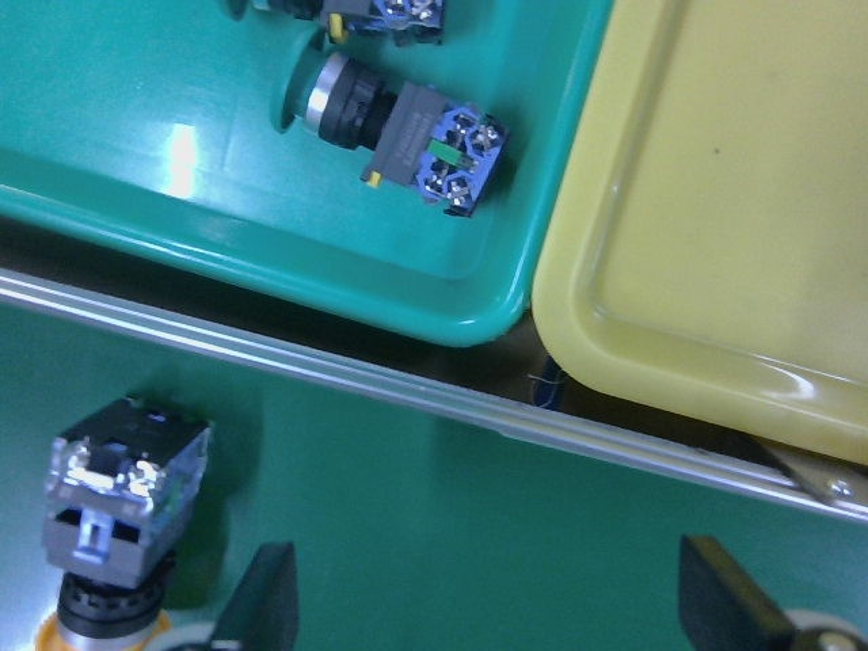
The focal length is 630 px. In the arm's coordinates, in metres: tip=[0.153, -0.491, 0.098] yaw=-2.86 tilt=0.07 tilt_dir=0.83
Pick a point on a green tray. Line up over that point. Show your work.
Green tray: pixel (143, 143)
Going straight down, the gripper lands at: (481, 499)
Gap right in the image ≈ -0.128 m
Gap up in the image ≈ 0.117 m
Image right, in the arm's axes = (cos(yaw), sin(yaw)) = (cos(-2.86), sin(-2.86)) = (-0.961, -0.278)
Image up, in the arm's axes = (-sin(yaw), cos(yaw)) = (0.278, -0.961)
Move = gap right * image right + gap up * image up = -0.128 * (-0.961, -0.278) + 0.117 * (0.278, -0.961) = (0.156, -0.077) m
Target = tip + move = (0.153, -0.491) + (0.156, -0.077) = (0.309, -0.568) m
Length of the move = sqrt(0.156^2 + (-0.077)^2) = 0.174 m
Already lined up (within 0.02 m)? 0.174 >= 0.02, so no
